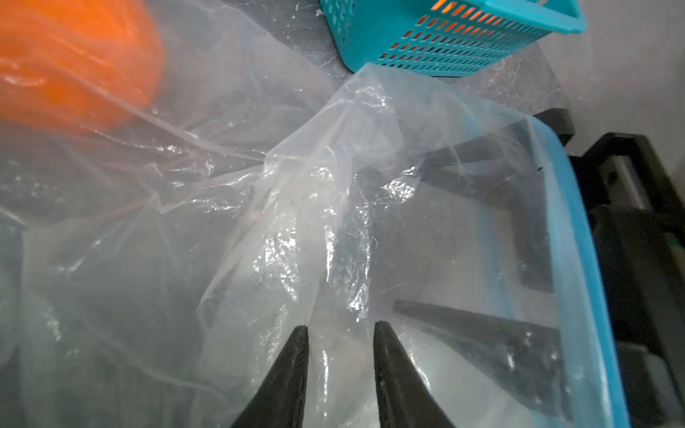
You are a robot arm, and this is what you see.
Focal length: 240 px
In this wrist-camera image, is the teal basket seen at <443, 37> farther from the camera than the orange seen at <84, 85> or closer to it?
=> farther
Hey, can you tell whether the gripper is left or right of the teal basket seen at <443, 37> in this picture?
=> left
State whether the orange seen at <84, 85> appears to the left or right of the gripper in the photo.
=> left
